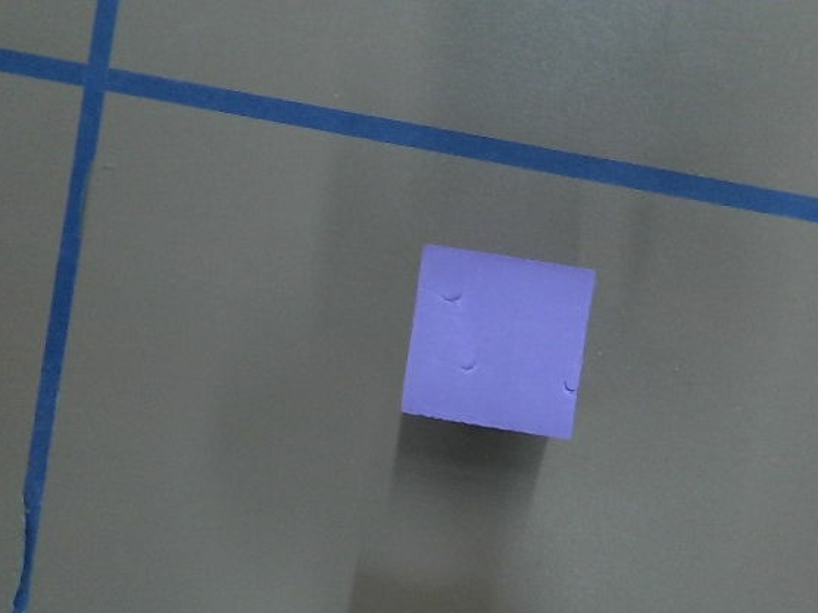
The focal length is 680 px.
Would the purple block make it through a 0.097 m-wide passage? yes
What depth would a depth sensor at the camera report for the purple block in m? 0.238 m
